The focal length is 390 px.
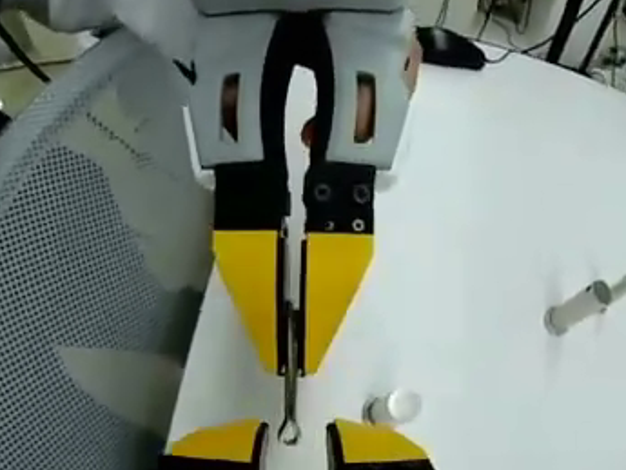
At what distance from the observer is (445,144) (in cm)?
35.8

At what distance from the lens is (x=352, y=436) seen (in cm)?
9.4

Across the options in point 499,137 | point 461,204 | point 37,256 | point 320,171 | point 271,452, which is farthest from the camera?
point 499,137

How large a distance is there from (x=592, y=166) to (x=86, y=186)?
1.635 feet

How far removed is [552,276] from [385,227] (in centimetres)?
15.6

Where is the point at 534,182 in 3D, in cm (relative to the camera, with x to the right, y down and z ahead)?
(22.2, -5.5, 33.7)

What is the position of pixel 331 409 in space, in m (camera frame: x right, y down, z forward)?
(0.014, 0.114, 0.235)

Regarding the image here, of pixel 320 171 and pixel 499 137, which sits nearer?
pixel 320 171

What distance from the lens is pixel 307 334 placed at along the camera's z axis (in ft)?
0.40

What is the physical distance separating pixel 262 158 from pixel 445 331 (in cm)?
20.6

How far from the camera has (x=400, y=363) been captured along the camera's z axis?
25.1cm

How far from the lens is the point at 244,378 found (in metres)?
0.24

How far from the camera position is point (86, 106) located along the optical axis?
212 mm

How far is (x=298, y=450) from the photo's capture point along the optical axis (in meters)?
0.22

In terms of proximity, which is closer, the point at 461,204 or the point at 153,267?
the point at 153,267

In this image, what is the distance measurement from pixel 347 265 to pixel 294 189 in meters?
0.21

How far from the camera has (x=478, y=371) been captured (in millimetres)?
247

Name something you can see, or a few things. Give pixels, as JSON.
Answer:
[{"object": "thin cotter pin", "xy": [291, 425]}, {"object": "grey mesh chair", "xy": [60, 343]}]
